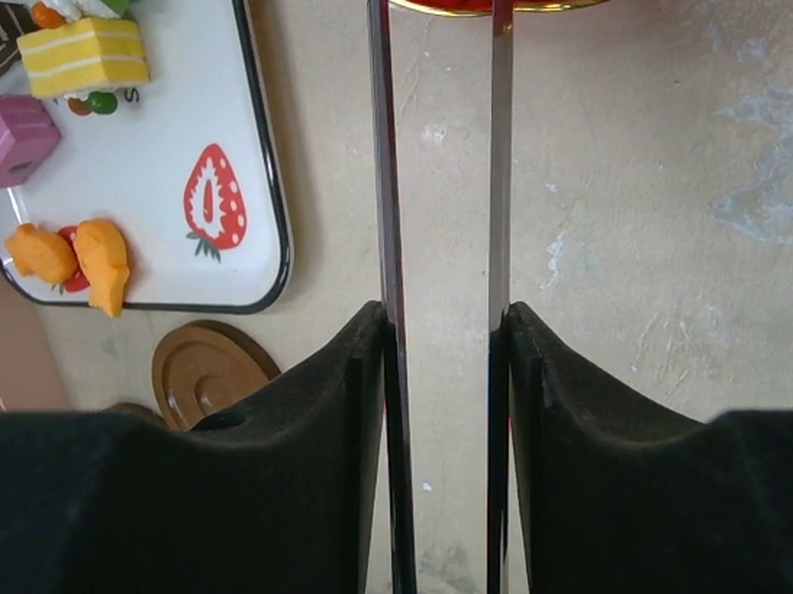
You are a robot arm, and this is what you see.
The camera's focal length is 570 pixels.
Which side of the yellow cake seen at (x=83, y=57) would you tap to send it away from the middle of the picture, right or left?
Right.
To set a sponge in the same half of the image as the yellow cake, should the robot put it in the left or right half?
Left.
